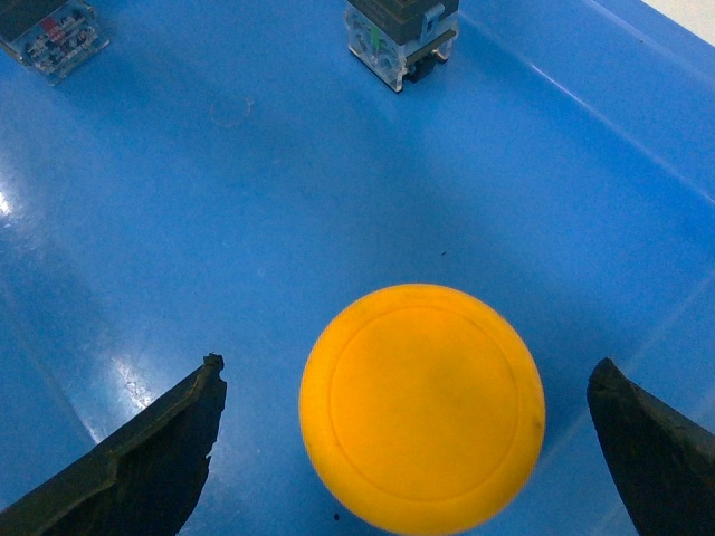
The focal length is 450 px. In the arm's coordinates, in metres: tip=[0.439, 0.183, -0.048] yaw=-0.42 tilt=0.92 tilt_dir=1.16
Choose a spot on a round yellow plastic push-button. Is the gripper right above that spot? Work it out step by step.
Round yellow plastic push-button: pixel (422, 413)
Where the gripper would land: (402, 377)
Gap right in the picture ≈ 0.001 m
Gap up in the picture ≈ -0.012 m
Picture right, in the arm's axes = (cos(yaw), sin(yaw)) = (cos(-0.42), sin(-0.42)) = (0.913, -0.408)
Picture up, in the arm's axes = (-sin(yaw), cos(yaw)) = (0.408, 0.913)
Move = gap right × picture right + gap up × picture up = 0.001 × (0.913, -0.408) + (-0.012) × (0.408, 0.913) = (-0.004, -0.011) m
Target = tip + move = (0.439, 0.183) + (-0.004, -0.011) = (0.435, 0.172) m
Length of the move = √((-0.004)² + (-0.011)²) = 0.012 m
Lined up (within 0.02 m)? 0.012 < 0.02, so yes
